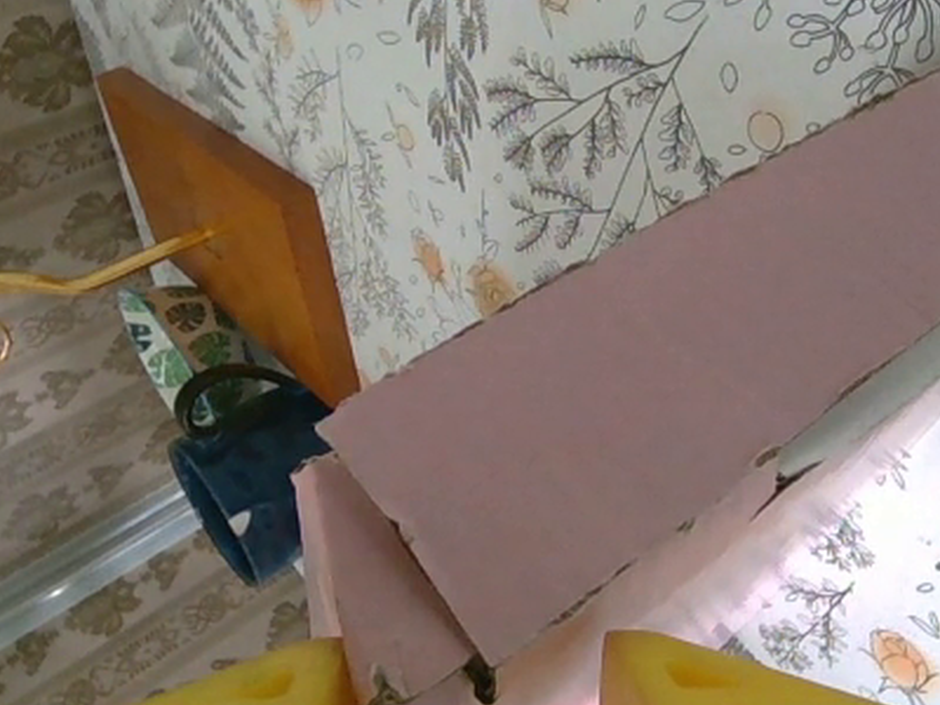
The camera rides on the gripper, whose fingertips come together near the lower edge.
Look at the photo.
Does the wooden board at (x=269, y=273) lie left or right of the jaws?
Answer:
left
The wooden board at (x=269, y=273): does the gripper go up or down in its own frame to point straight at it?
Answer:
down
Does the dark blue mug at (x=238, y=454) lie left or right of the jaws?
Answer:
left
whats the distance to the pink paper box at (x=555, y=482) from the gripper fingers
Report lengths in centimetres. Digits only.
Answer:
2.2
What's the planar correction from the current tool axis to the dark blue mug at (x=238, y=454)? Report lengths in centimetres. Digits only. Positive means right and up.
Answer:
(-11.6, -18.0)
